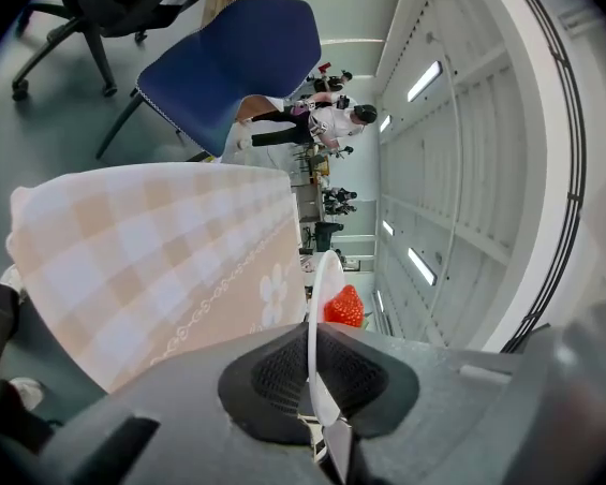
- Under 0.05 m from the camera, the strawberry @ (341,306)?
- no
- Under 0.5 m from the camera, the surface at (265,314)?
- yes
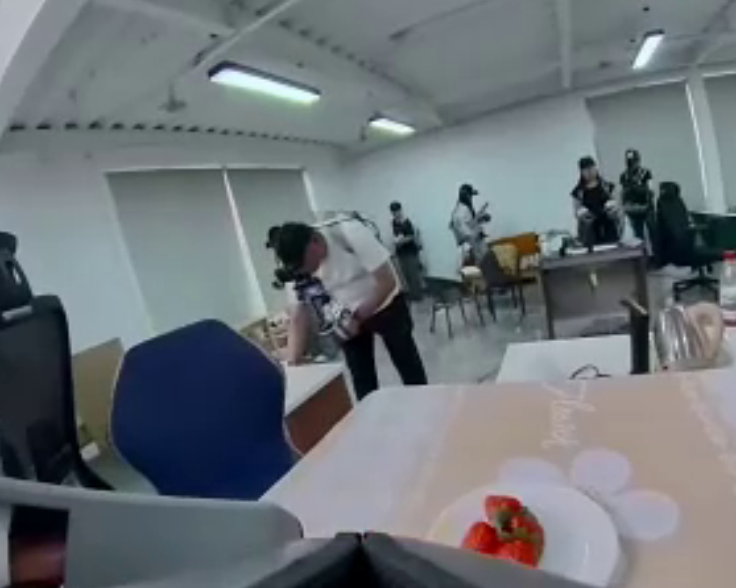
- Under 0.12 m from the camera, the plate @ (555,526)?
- no
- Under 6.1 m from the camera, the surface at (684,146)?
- yes
